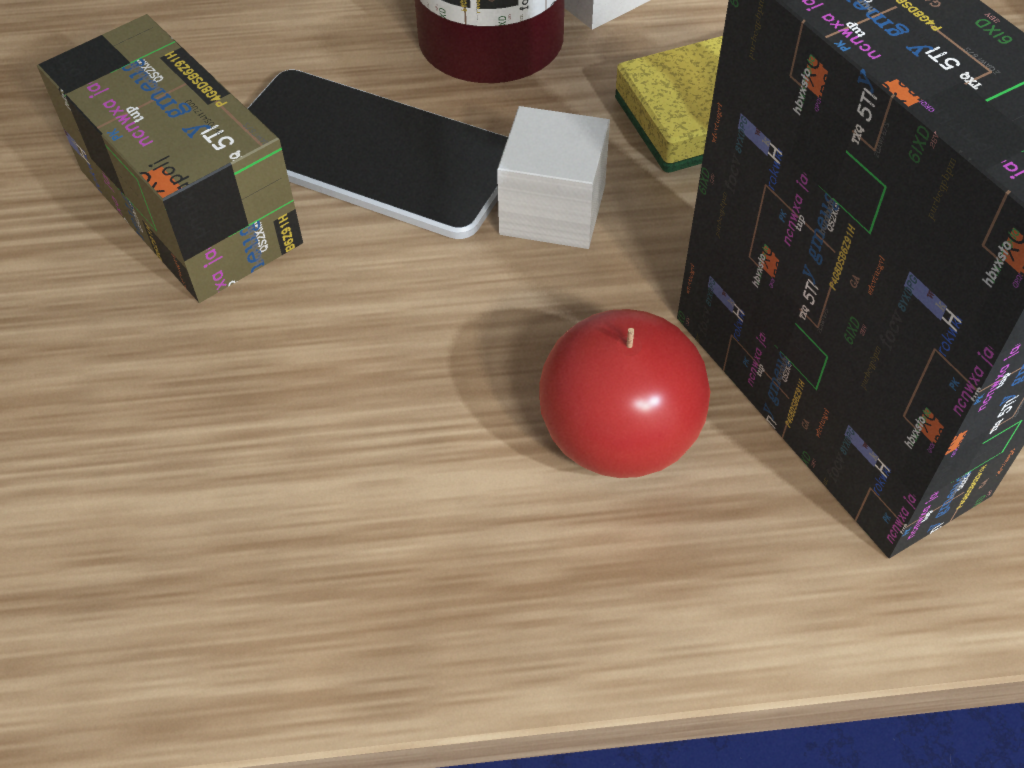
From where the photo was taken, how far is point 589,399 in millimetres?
474

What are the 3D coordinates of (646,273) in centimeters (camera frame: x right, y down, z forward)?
(6.8, -5.6, 59.1)

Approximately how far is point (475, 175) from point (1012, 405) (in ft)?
1.001

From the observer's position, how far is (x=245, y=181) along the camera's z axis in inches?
21.63

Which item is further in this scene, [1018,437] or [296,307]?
[296,307]

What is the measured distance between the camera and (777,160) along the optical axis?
440 mm

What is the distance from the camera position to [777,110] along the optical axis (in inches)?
16.79

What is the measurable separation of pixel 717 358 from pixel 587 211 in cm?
9.8

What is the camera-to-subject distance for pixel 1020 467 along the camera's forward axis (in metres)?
0.521

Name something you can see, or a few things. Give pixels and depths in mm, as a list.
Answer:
- phone (383,153): 632 mm
- cube (552,176): 565 mm

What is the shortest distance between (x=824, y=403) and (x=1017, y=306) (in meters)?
0.131

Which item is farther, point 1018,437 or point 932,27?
point 1018,437

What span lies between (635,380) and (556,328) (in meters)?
0.107

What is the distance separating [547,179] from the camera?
56.7cm

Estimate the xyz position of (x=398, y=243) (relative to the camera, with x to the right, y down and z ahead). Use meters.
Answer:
(-0.059, -0.073, 0.605)

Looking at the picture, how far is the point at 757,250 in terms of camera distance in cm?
48.0

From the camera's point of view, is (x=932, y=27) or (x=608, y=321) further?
(x=608, y=321)

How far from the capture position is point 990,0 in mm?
717
